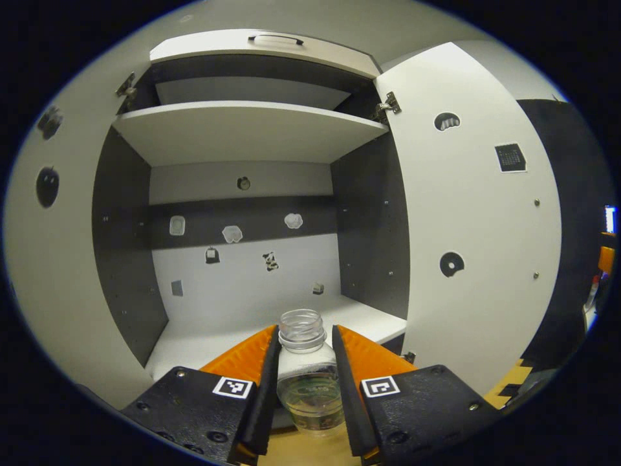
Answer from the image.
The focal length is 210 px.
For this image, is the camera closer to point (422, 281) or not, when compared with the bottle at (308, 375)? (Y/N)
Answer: N.
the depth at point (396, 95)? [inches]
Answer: The camera is 11.3 inches from point (396, 95).
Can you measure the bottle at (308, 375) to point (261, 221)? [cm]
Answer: 41.4 centimetres
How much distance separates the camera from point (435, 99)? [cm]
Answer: Roughly 21.9 centimetres from the viewpoint.
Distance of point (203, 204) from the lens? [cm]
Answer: It's 42.0 centimetres away.
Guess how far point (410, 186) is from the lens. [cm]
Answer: Point (410, 186) sits about 31.3 centimetres away.
